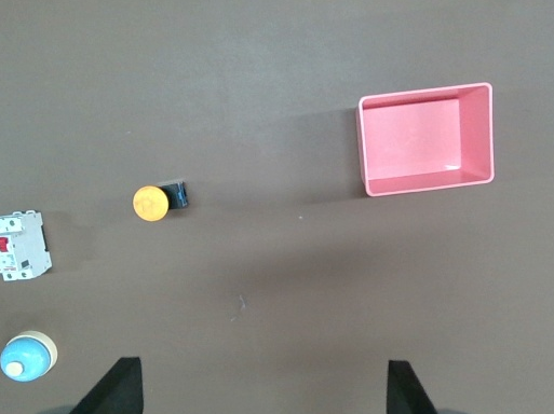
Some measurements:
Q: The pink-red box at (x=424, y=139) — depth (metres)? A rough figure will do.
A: Roughly 0.52 metres.
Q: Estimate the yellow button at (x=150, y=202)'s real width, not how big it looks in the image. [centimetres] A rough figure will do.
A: Roughly 4 centimetres.
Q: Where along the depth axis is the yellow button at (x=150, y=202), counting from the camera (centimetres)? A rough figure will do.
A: Roughly 45 centimetres.
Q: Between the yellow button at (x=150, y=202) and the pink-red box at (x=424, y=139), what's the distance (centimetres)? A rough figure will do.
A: Roughly 34 centimetres.
